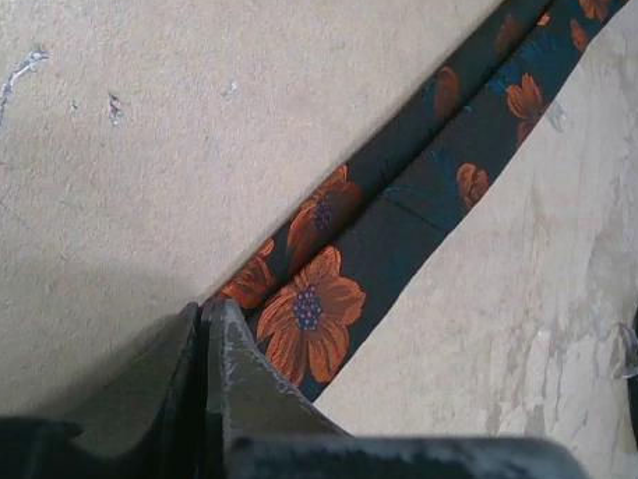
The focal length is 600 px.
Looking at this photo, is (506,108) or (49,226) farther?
(506,108)

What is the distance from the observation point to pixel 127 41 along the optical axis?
0.137 metres

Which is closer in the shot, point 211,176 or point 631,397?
point 211,176

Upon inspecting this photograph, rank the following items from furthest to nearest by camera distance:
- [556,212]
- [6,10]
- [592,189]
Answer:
[592,189]
[556,212]
[6,10]

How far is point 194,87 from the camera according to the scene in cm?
15.3

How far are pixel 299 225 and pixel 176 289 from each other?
4.9 centimetres

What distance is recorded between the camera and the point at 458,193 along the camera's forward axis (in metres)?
0.248

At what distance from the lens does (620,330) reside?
1.370 feet

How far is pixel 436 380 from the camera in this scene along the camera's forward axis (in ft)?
0.794

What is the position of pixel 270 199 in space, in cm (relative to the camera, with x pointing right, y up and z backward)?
(-1.5, 1.2, -17.4)

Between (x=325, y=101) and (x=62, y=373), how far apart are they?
116 mm

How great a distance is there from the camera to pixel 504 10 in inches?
11.37

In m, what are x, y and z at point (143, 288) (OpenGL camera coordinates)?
(-0.042, -0.012, -0.140)

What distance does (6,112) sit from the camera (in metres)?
0.115

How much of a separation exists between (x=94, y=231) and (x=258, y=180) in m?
0.054

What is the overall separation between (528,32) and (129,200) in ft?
0.767

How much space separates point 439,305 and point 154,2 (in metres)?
0.158

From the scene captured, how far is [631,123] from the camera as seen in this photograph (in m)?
0.451

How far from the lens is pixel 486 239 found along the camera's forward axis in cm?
27.6

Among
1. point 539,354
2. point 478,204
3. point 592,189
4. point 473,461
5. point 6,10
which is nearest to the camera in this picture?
point 473,461

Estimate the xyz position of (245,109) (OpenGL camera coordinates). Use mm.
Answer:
(-21, 37, -166)

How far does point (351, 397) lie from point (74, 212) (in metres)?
0.114

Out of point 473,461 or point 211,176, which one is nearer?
point 473,461
